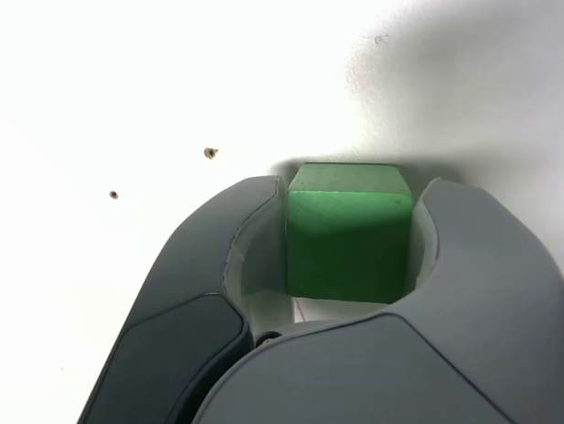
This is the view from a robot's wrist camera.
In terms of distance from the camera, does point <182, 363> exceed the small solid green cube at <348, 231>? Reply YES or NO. NO
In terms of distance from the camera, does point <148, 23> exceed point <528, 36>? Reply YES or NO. YES
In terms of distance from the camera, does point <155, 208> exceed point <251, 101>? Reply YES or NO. YES
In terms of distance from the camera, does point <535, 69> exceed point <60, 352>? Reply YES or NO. NO
